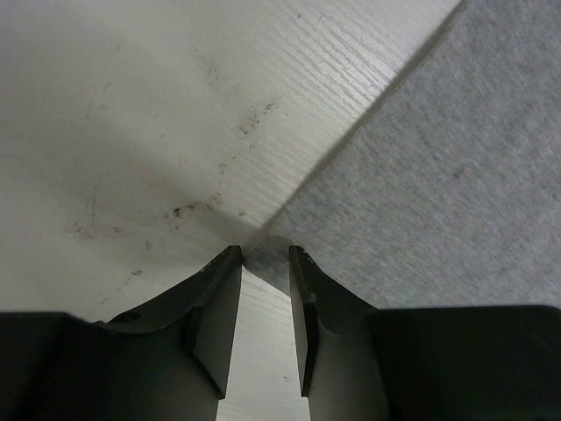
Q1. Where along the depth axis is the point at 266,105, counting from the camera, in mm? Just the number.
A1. 132

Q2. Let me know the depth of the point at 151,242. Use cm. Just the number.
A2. 14.4

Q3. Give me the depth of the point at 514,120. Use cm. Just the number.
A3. 15.5

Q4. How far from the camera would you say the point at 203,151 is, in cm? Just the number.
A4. 13.4

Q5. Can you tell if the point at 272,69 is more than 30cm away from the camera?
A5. No

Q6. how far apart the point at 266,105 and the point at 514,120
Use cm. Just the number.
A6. 11.5

